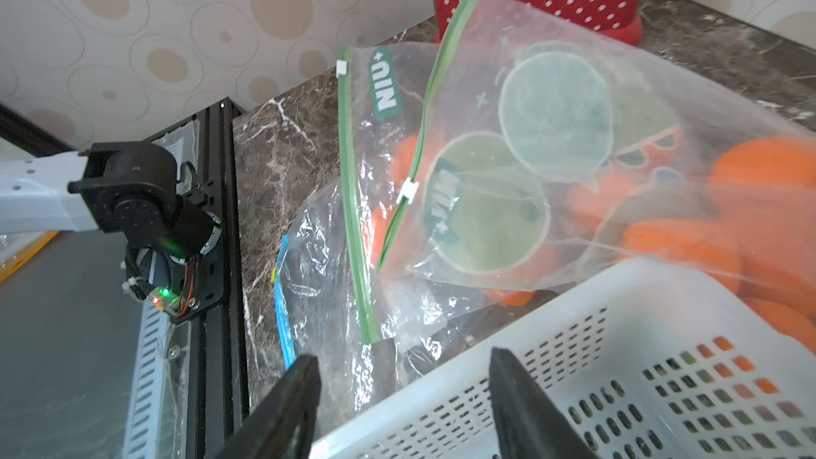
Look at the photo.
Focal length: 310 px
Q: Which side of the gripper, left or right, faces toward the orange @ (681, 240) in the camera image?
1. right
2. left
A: 1
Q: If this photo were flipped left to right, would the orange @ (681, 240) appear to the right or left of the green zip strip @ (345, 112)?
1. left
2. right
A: 1
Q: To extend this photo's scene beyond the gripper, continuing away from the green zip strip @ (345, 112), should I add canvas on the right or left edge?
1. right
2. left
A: 1
